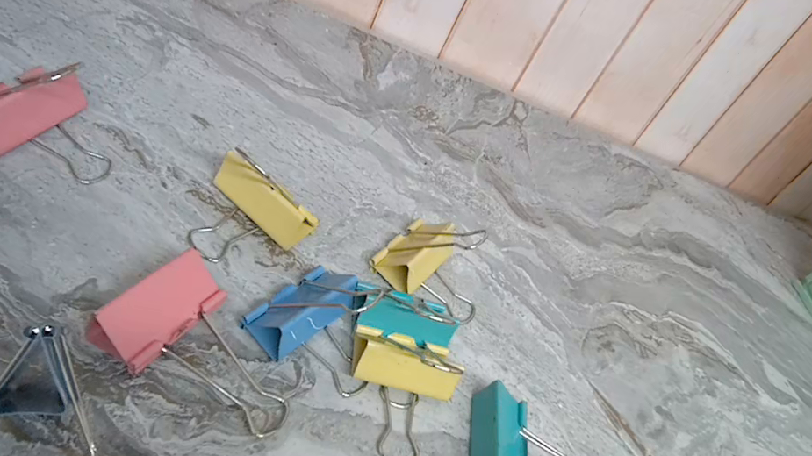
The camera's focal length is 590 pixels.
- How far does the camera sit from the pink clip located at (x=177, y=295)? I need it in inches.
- ~9.5 in
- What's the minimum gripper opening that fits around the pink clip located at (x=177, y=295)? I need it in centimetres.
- ~2.5 cm
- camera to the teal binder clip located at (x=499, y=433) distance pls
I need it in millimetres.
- ~271 mm
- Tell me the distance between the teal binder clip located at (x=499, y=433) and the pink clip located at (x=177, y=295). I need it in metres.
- ~0.151 m
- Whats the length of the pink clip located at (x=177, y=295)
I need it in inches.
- ~2.0 in
